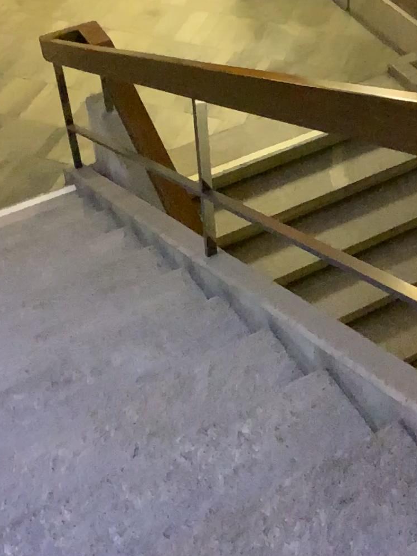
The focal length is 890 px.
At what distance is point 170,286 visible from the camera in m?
3.35

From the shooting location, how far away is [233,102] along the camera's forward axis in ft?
7.74

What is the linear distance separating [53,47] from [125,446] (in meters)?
1.95

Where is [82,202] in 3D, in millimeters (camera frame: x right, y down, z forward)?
(-654, -393, 4667)

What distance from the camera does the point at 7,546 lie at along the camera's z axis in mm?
2211

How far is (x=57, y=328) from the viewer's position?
130 inches

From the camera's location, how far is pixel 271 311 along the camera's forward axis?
274 cm

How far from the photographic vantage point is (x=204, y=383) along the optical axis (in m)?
2.67

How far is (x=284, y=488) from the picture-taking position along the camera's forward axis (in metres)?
2.15

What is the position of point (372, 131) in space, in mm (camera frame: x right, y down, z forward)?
(333, -296, 1779)

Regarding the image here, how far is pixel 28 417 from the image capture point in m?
2.76

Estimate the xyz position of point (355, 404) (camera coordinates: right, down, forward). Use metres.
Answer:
(0.37, 0.32, 2.29)

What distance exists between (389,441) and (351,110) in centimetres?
81

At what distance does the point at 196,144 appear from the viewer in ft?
9.40
